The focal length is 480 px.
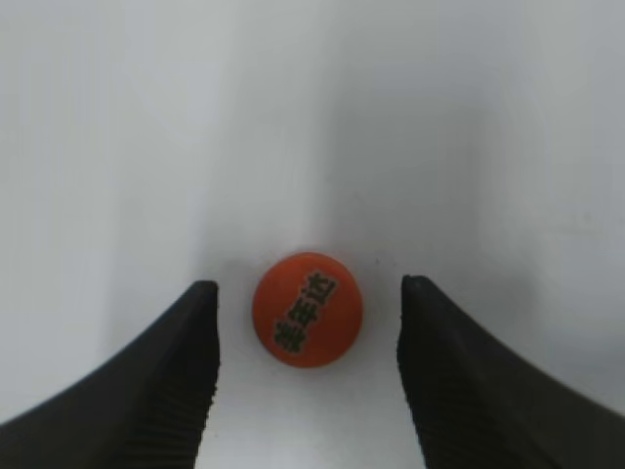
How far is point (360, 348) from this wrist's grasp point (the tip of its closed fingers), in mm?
18

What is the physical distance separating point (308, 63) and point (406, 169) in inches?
1.60

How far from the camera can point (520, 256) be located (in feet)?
0.417

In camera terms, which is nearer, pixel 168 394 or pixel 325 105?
pixel 168 394

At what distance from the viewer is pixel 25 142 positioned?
0.140m

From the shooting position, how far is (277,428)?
129mm

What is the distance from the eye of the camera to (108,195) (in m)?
0.137

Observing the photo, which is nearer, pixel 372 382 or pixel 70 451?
pixel 70 451

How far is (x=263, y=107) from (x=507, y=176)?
6.9 cm

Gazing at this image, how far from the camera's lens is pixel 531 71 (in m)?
0.130

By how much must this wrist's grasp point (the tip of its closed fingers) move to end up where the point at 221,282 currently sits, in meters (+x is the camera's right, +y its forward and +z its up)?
(-0.025, 0.012, 0.007)

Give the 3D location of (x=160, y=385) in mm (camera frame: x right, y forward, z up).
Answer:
(-25, 78, -27)

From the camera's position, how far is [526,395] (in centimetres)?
7.2

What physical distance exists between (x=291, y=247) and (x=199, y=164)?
35mm

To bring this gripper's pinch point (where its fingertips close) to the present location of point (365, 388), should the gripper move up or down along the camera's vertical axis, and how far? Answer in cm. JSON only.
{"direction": "down", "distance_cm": 2.0}

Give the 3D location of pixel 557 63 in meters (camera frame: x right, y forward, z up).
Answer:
(0.065, 0.130, 0.041)

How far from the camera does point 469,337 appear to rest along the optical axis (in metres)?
0.089

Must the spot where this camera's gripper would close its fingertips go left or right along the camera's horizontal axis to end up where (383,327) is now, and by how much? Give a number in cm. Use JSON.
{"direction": "right", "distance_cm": 2.0}

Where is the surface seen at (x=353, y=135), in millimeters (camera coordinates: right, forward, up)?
(11, 133, 23)

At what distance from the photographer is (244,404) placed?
0.427ft

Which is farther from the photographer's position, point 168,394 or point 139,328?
point 139,328

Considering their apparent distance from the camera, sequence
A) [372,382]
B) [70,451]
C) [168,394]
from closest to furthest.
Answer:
[70,451] < [168,394] < [372,382]

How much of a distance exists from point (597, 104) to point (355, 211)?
7.0cm

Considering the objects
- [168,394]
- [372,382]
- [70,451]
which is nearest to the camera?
[70,451]

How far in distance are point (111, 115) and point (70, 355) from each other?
0.069 m

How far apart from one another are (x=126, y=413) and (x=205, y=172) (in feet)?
0.260

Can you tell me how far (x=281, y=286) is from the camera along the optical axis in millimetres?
120
